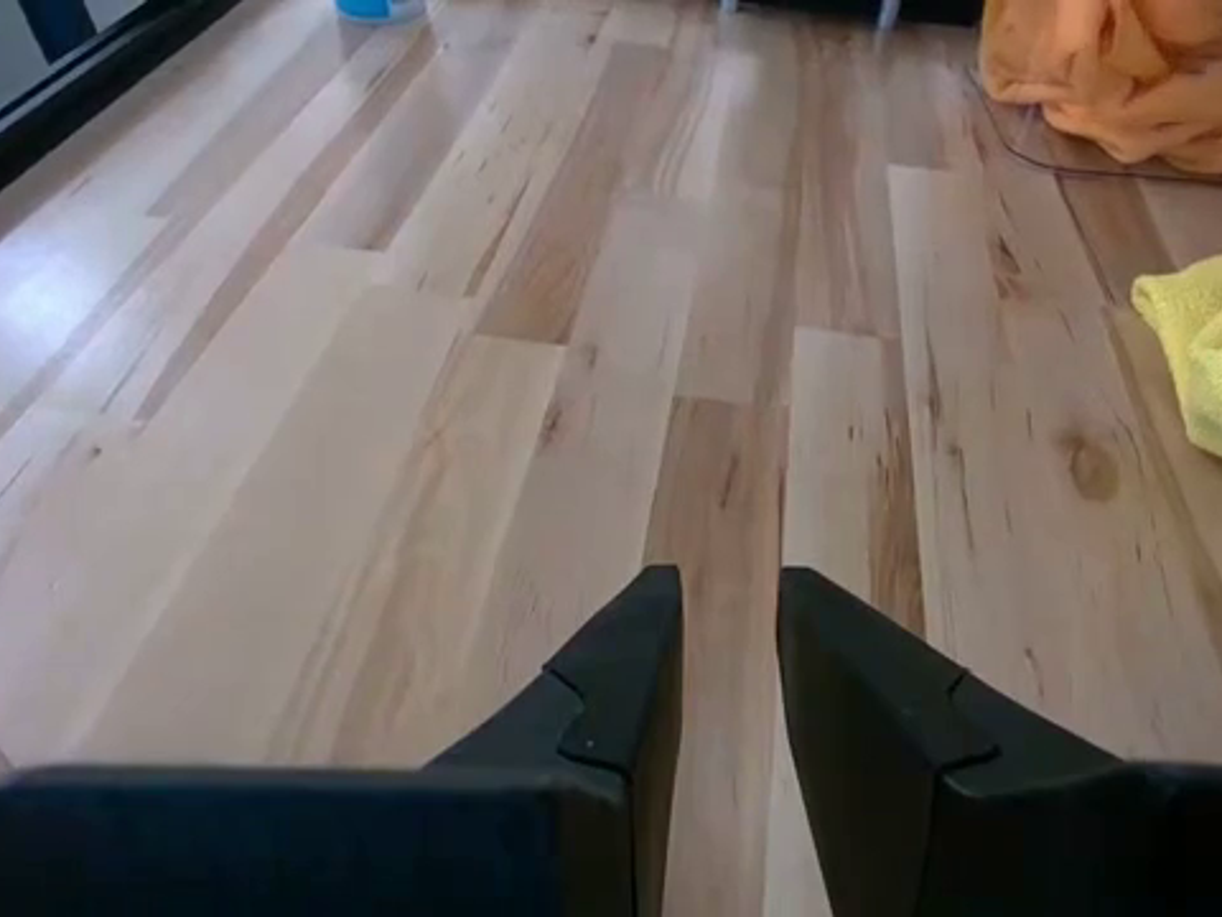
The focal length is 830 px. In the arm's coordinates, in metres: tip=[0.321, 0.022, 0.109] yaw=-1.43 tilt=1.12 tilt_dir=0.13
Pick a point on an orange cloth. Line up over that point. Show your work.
Orange cloth: at (1213, 85)
Spot straight below the gripper: (688, 898)
Gap right in the picture ≈ 0.261 m
Gap up in the picture ≈ 0.352 m
Picture right, in the arm's axes = (cos(yaw), sin(yaw)) = (cos(-1.43), sin(-1.43)) = (0.140, -0.990)
Picture up, in the arm's axes = (-sin(yaw), cos(yaw)) = (0.990, 0.140)
Move = gap right * picture right + gap up * picture up = 0.261 * (0.140, -0.990) + 0.352 * (0.990, 0.140) = (0.385, -0.209) m
New position = tip + move = (0.321, 0.022) + (0.385, -0.209) = (0.706, -0.187) m
Length of the move = sqrt(0.385^2 + (-0.209)^2) = 0.438 m
Lined up before the move (within 0.02 m)? 0.438 >= 0.02, so no
